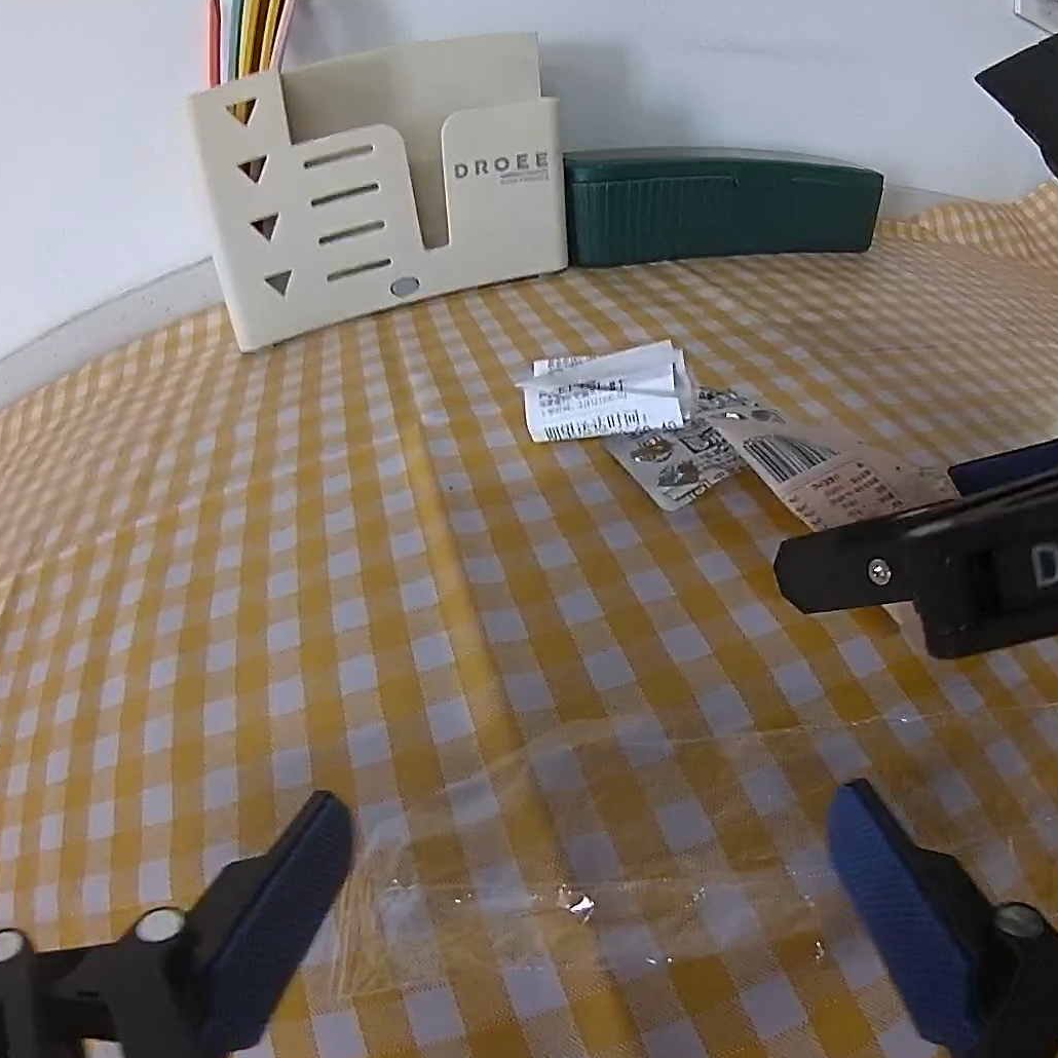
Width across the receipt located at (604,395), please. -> Around 2.8 cm
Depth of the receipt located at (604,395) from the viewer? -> Around 20.5 cm
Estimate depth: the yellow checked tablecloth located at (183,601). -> Around 17.8 cm
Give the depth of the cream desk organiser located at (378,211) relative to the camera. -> Around 28.0 cm
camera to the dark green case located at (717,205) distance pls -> Around 35.1 cm
